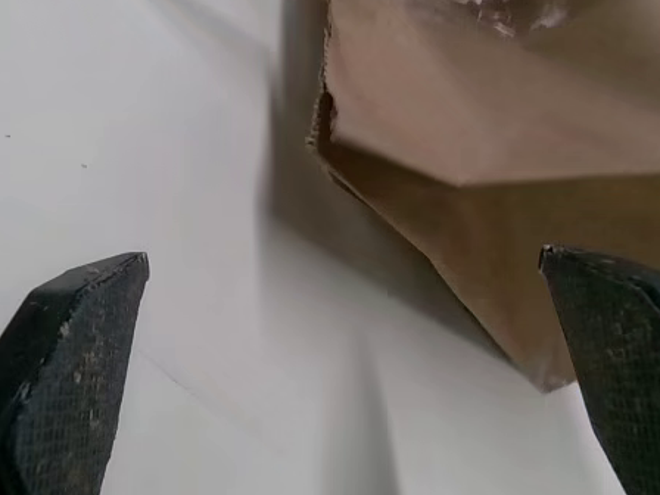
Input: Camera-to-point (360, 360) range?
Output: 151 millimeters
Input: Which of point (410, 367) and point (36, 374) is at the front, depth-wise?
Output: point (36, 374)
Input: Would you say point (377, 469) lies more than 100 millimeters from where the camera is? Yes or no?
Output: yes
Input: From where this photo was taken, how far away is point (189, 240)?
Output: 130 millimeters
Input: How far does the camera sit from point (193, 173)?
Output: 140 millimeters
